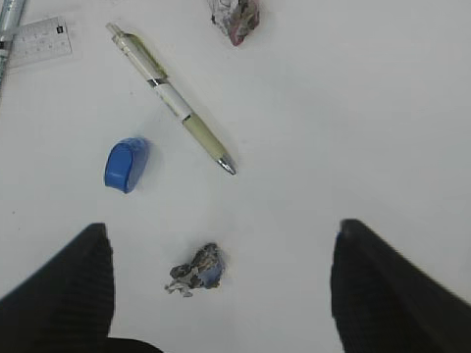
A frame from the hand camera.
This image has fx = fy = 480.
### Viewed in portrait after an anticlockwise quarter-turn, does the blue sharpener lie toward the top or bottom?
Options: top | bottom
bottom

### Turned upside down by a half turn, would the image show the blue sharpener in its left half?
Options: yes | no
no

